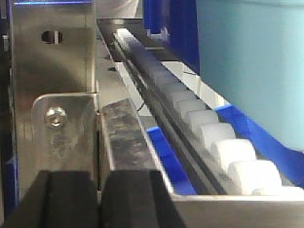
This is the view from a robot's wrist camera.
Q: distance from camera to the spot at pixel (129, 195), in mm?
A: The camera is 101 millimetres from the spot at pixel (129, 195).
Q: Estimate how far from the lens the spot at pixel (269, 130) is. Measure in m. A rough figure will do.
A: Depth: 0.32 metres.
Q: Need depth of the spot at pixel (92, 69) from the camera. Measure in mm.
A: 281 millimetres.
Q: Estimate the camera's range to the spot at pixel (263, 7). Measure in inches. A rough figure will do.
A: 11 inches.
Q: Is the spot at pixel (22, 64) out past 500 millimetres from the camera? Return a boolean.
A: false
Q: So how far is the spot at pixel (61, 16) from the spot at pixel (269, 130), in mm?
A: Roughly 149 millimetres.
